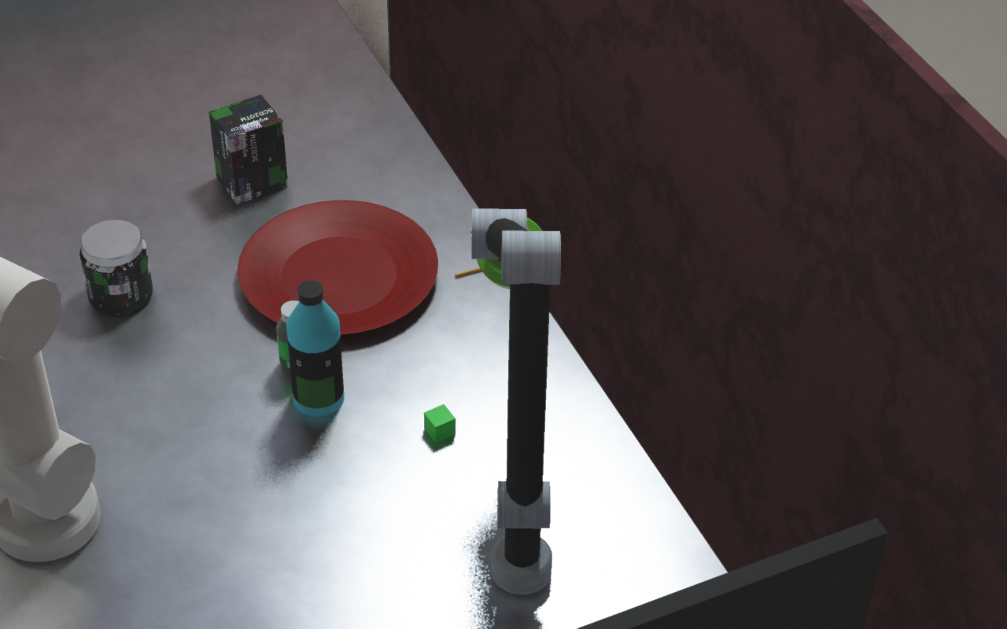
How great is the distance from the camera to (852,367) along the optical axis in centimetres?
223.4

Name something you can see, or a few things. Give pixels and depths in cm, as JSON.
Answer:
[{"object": "bottle", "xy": [315, 353], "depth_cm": 221.4}, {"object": "box", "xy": [248, 148], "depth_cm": 252.7}]

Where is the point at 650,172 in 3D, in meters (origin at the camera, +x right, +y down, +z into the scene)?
(0.207, -0.201, 2.622)

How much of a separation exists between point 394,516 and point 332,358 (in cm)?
20.8

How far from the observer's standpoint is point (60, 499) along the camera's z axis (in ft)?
6.799

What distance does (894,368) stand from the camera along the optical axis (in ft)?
7.023

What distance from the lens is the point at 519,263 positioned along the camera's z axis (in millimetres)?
1808

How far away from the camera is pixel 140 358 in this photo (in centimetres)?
235.8

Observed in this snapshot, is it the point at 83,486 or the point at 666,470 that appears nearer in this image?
the point at 83,486

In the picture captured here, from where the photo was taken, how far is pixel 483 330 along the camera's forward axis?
94.65 inches

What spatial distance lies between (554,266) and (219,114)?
876 mm

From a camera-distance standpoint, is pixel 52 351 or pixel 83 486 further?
pixel 52 351

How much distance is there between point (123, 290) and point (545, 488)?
2.237 feet

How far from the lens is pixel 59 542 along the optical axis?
6.895 feet

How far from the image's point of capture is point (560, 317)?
3.131 m

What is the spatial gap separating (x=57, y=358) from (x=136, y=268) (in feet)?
0.496

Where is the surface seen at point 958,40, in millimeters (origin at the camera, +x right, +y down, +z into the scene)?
(1011, -609, 4122)

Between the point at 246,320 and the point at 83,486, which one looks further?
the point at 246,320
